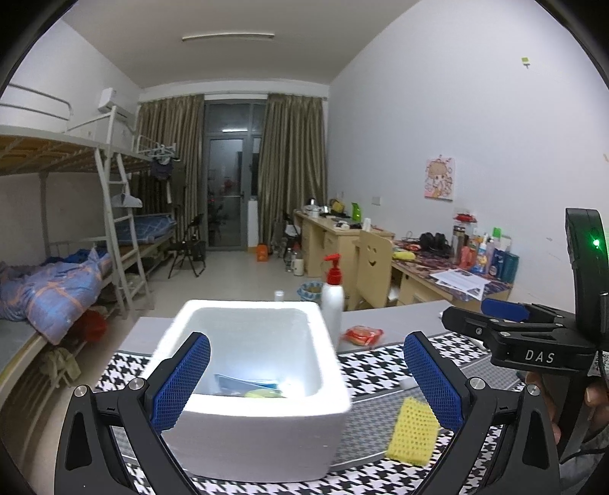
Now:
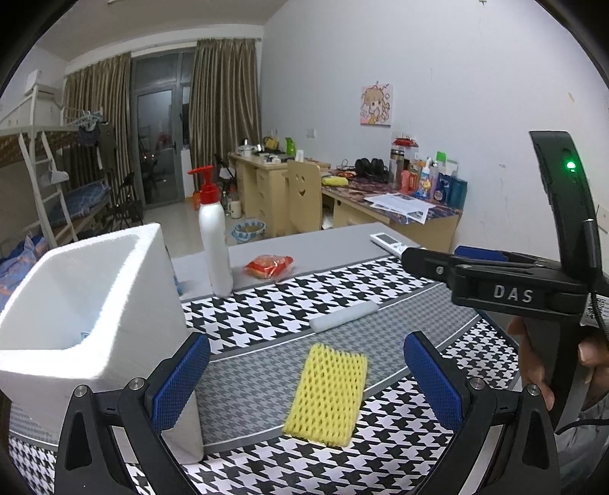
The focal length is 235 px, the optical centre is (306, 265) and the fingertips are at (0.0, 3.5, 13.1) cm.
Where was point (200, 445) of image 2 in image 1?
[326, 466]
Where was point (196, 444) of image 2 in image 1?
[324, 465]
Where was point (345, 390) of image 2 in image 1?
[427, 428]
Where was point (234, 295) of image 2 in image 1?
[338, 357]
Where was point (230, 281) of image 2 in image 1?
[336, 345]
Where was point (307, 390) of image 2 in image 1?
[403, 428]
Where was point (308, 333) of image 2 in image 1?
[398, 390]
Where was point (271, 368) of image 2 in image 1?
[374, 413]
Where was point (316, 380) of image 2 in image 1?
[408, 421]
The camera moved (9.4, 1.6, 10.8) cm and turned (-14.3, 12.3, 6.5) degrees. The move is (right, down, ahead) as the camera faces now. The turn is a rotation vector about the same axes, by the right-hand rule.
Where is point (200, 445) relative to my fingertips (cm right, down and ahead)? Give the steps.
In image 1: (326, 466)
Lens distortion: too large to triangulate
Depth by eye ≈ 15.0 cm
Right of the camera ≈ -9.6 cm
Down from the camera ≈ 16.3 cm
From the fingertips = (right, down, depth) - fingertips = (-9.6, 16.3, 15.0) - (0.0, 3.5, 13.1) = (-9.6, 12.8, 1.9) cm
Is that point where the fingertips would close? no
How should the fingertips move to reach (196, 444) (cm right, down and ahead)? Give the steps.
In image 1: (324, 465)
Lens distortion: too large to triangulate
Depth by eye ≈ 14.3 cm
Right of the camera ≈ -9.5 cm
Down from the camera ≈ 15.5 cm
From the fingertips = (right, down, depth) - fingertips = (-9.5, 15.5, 14.3) - (0.0, 3.5, 13.1) = (-9.5, 12.0, 1.2) cm
Is that point where the fingertips would close? no
